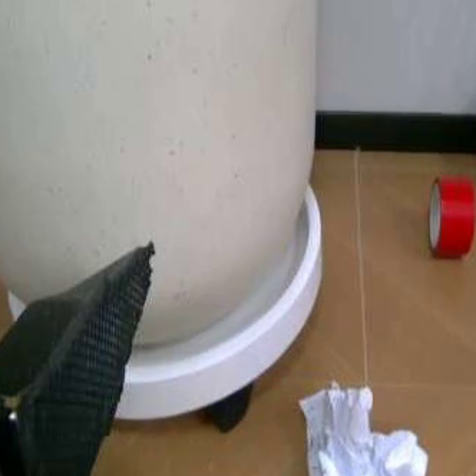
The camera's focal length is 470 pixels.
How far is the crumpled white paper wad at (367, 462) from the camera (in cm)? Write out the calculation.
Real size ≈ 13.1 cm
Edges: (308, 474), (425, 452)
Size in pixels = √((425 − 308)² + (474 − 452)²) = 119 px
Distance from the camera = focal length × real size / size in pixels = 470 × 13.1 / 119 = 51.7 cm
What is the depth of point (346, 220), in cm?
77.8
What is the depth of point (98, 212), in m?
0.363
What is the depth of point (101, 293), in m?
0.094
